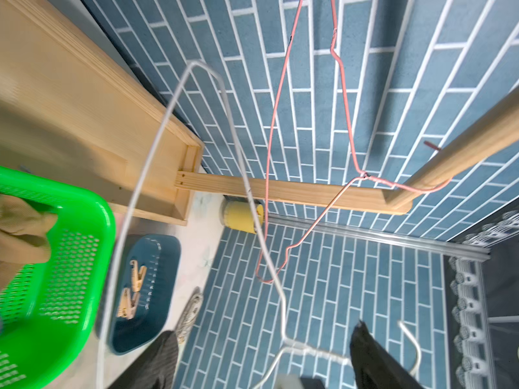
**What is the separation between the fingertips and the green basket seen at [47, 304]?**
44.5 centimeters

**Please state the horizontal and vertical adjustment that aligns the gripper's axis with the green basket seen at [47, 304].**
34.9 centimeters to the left, 20.1 centimeters down

